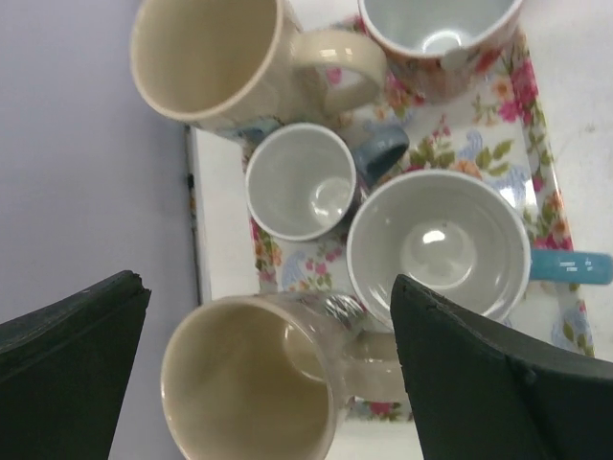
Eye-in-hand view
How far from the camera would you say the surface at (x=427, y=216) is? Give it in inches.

9.3

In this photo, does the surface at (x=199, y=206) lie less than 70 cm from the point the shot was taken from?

yes

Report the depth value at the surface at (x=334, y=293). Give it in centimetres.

29.9

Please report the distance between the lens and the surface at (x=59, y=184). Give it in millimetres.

281

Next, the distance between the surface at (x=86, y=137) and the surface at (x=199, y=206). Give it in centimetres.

11.5

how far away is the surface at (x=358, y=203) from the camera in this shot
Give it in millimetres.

244

